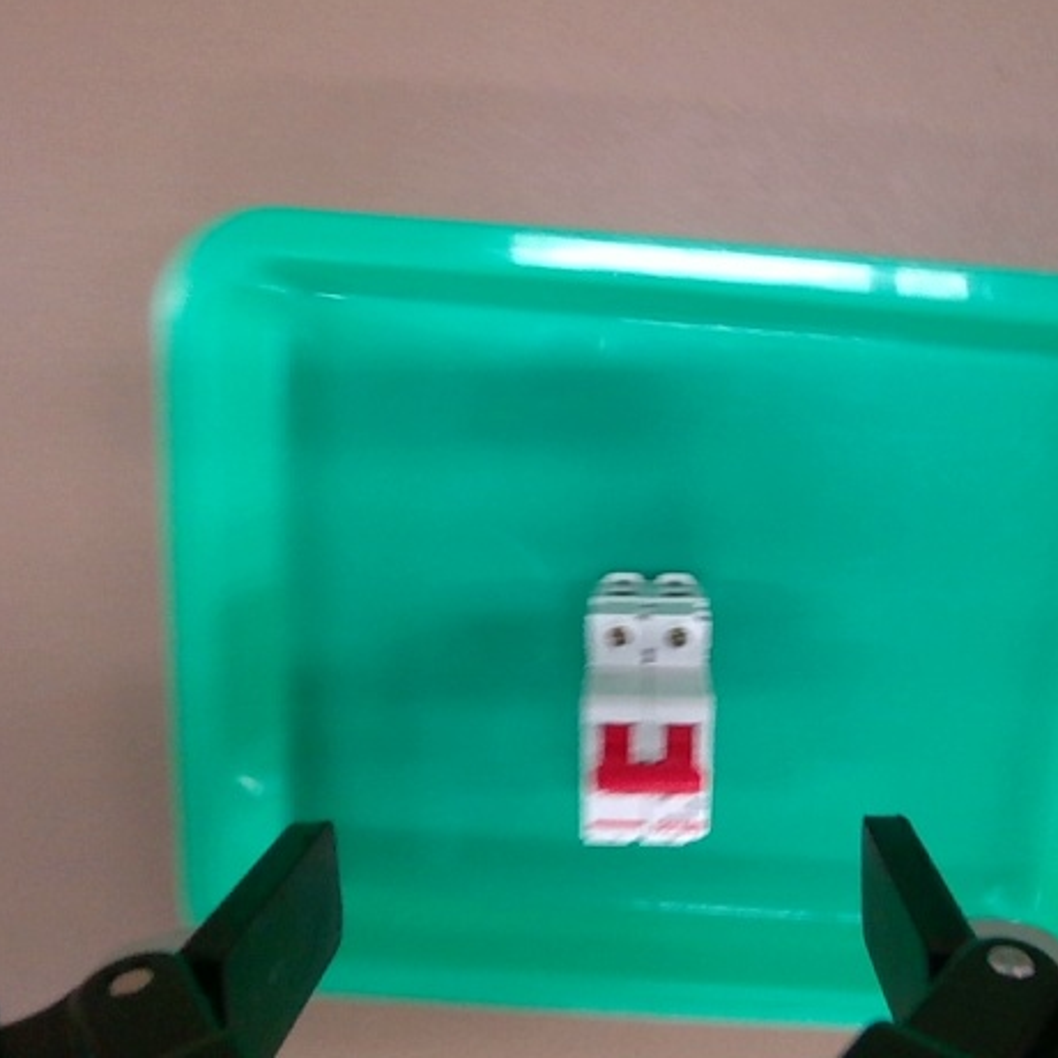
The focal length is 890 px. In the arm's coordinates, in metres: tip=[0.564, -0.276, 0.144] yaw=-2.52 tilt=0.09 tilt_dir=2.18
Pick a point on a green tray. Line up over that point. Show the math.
Green tray: at (946, 488)
Going straight down, the gripper lands at: (619, 638)
Error right in the picture ~ 0.110 m
Error up in the picture ~ 0.035 m
Picture right, in the arm's axes = (cos(yaw), sin(yaw)) = (cos(-2.52), sin(-2.52)) = (-0.813, -0.582)
Picture up, in the arm's axes = (-sin(yaw), cos(yaw)) = (0.582, -0.813)
Move = error right * picture right + error up * picture up = 0.110 * (-0.813, -0.582) + 0.035 * (0.582, -0.813) = (-0.069, -0.092) m
Goal = tip + move = (0.564, -0.276) + (-0.069, -0.092) = (0.495, -0.368) m
Distance to move = sqrt((-0.069)**2 + (-0.092)**2) = 0.115 m
Already lined up (within 0.02 m)? 0.115 >= 0.02, so no
